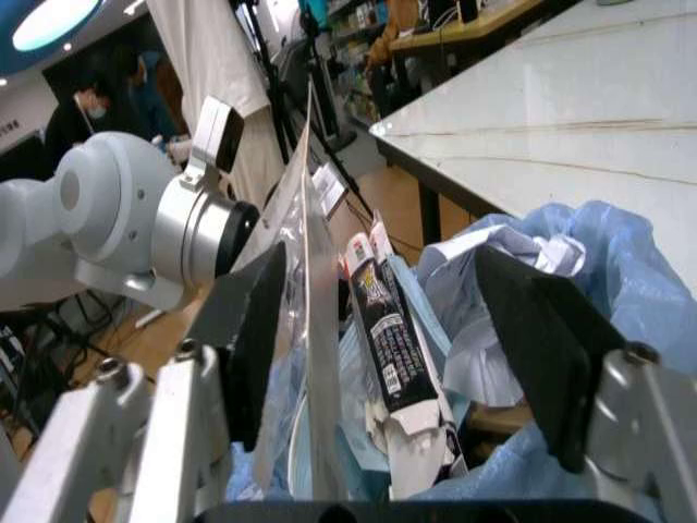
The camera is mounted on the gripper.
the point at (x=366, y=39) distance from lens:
3340 mm
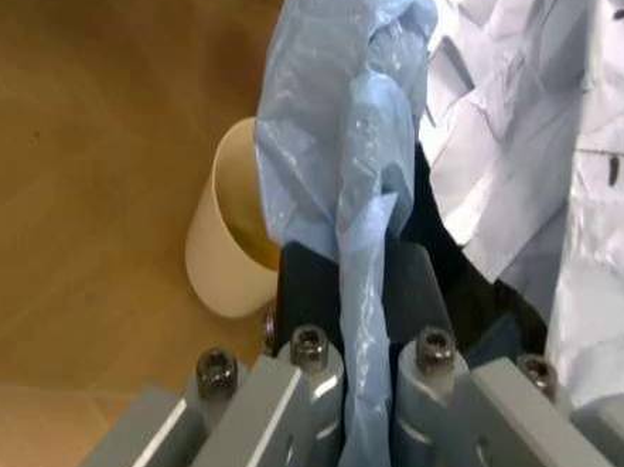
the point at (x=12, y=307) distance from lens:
735 mm
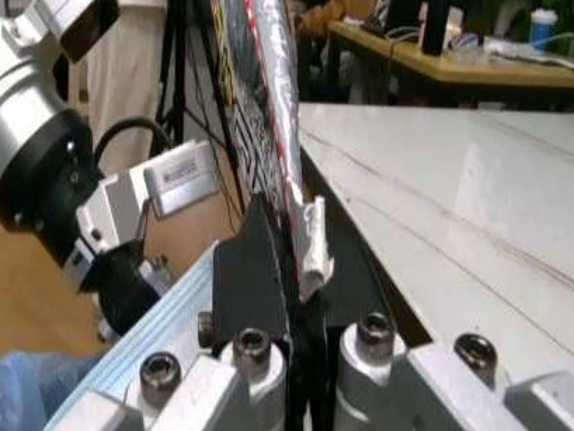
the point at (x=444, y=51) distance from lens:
1663 mm
